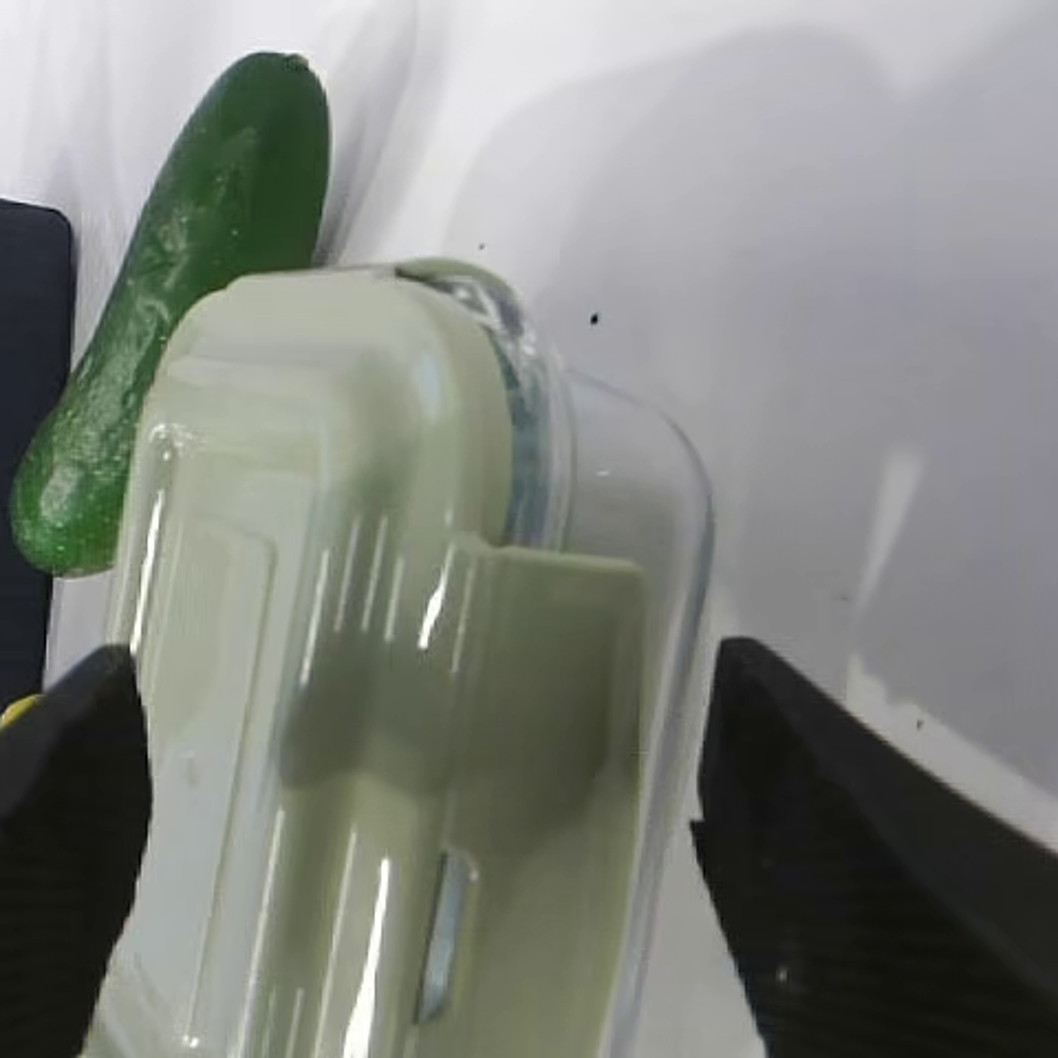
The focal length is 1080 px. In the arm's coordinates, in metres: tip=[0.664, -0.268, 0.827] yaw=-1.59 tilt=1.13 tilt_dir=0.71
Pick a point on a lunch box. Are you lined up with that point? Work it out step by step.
Lunch box: at (382, 662)
Where the gripper would land if lowered vertically: (418, 715)
Error right in the picture: about -0.002 m
Error up in the picture: about 0.006 m
Picture right, in the arm's axes = (cos(yaw), sin(yaw)) = (cos(-1.59), sin(-1.59)) = (-0.019, -1.000)
Picture up, in the arm's axes = (-sin(yaw), cos(yaw)) = (1.000, -0.019)
Move = error right * picture right + error up * picture up = -0.002 * (-0.019, -1.000) + 0.006 * (1.000, -0.019) = (0.006, 0.002) m
Goal = tip + move = (0.664, -0.268) + (0.006, 0.002) = (0.670, -0.266) m
Length of the move = sqrt(0.006^2 + 0.002^2) = 0.006 m
Lined up (within 0.02 m)? 0.006 < 0.02, so yes
